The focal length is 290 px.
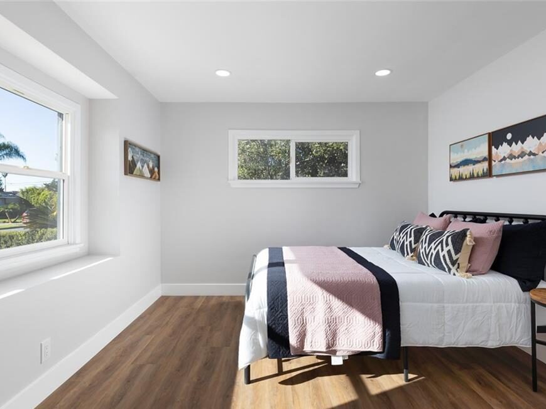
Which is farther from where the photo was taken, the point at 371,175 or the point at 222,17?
the point at 371,175

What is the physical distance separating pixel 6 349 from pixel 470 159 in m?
3.96

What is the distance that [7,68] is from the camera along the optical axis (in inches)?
72.7

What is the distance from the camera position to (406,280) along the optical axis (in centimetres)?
201

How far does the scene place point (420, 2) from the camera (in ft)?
6.28

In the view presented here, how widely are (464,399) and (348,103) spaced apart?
3.21 m

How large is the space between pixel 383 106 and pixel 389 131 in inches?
12.9

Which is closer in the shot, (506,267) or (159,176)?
(506,267)

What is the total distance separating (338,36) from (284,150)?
1.75 metres

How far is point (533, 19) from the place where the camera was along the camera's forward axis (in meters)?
2.09

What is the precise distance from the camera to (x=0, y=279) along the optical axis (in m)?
1.83

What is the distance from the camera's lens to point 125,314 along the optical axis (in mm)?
2852

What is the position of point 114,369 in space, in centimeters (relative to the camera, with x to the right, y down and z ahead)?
(-117, 122, 215)

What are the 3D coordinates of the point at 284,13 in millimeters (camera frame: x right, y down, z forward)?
(82, -1310, 2003)

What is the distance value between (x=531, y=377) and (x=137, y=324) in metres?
3.28

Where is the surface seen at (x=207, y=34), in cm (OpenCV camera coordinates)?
(-51, -131, 225)

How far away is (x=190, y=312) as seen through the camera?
3217 millimetres

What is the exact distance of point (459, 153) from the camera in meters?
3.19

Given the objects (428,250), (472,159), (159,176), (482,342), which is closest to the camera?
(482,342)

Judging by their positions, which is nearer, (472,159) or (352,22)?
(352,22)

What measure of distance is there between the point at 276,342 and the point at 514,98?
2.79 m

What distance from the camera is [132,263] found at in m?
3.01

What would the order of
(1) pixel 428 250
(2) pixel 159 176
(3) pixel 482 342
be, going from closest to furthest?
(3) pixel 482 342 → (1) pixel 428 250 → (2) pixel 159 176
